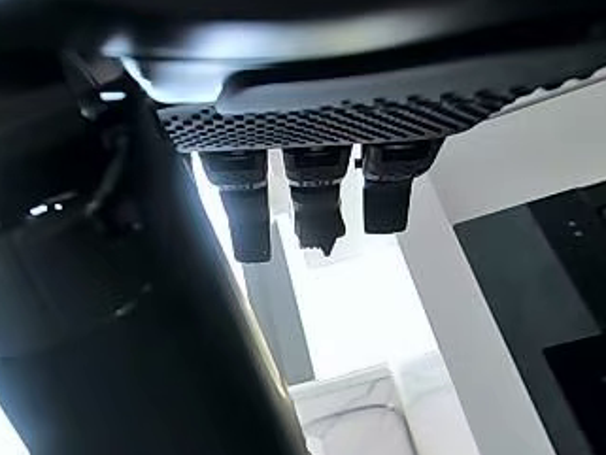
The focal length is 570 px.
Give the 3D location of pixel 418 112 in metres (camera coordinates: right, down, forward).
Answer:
(0.014, -0.014, 0.076)

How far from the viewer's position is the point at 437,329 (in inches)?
14.90

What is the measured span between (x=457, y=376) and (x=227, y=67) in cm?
33.6

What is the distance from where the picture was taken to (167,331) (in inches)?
2.44

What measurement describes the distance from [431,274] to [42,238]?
1.210ft

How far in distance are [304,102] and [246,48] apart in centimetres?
1.6

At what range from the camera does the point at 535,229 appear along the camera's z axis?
422mm

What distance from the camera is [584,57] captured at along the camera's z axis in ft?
0.199

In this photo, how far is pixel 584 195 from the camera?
1.418ft

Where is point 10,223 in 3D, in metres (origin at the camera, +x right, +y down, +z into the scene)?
(-0.029, 0.000, 0.055)

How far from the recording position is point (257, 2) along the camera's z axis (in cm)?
5.1

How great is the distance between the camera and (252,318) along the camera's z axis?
2.97 inches

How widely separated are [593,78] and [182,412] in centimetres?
50.1

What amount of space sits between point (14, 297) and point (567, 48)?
5.9 centimetres

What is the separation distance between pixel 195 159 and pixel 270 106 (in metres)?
0.072

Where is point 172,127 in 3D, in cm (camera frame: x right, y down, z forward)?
(-1.9, -1.4, 8.2)

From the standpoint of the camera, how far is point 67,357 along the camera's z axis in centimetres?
5.8

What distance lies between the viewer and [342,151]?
13.8 centimetres
